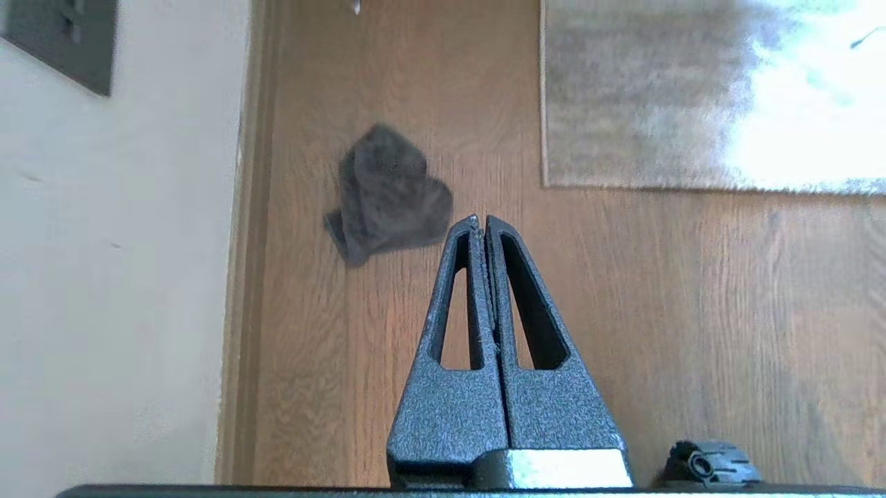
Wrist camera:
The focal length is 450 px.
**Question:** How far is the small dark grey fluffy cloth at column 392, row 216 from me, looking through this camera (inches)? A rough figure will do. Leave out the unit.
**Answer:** 26

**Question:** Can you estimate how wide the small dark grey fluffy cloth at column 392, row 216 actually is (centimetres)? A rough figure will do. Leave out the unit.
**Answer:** 17

